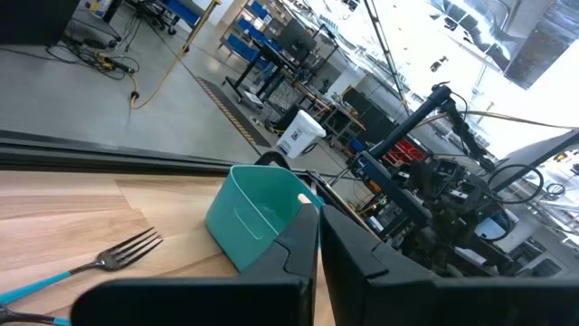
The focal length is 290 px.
Aligning the claw with the teal-handled fork at [123, 254] in the gripper's frame takes 16.1cm left and 10.7cm down.
The forward offset of the teal-handled fork at [123, 254] from the gripper's fingertips along the gripper's axis is 12.1cm.
